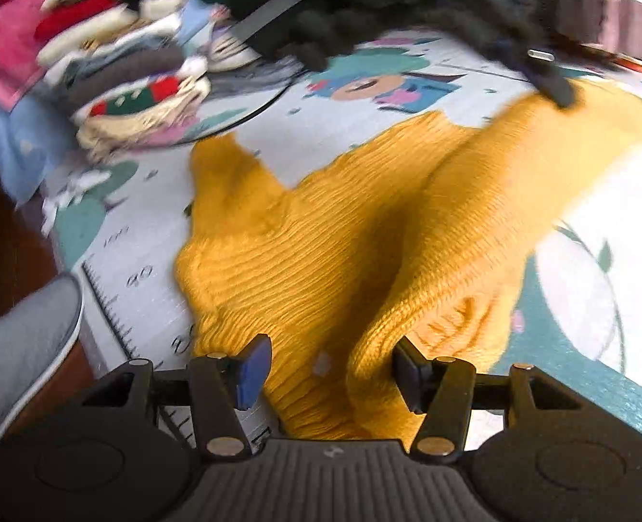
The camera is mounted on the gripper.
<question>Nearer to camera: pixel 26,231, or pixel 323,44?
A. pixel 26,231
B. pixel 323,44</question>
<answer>B.</answer>
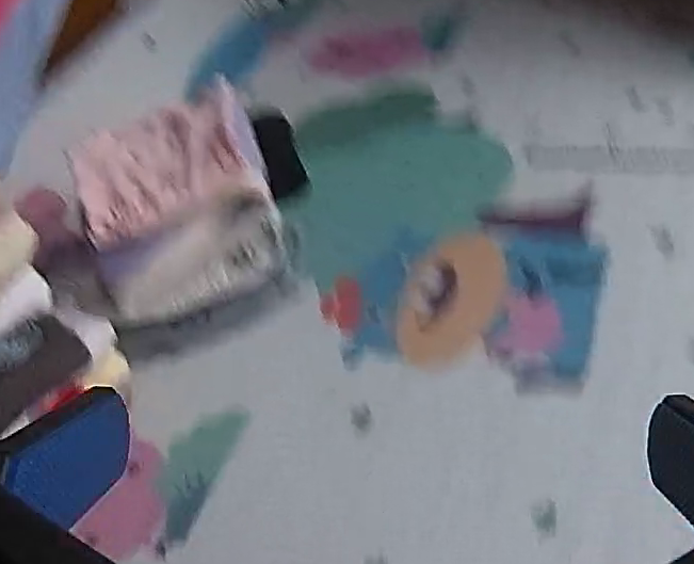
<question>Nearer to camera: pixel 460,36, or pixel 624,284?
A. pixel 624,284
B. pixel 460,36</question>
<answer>A.</answer>
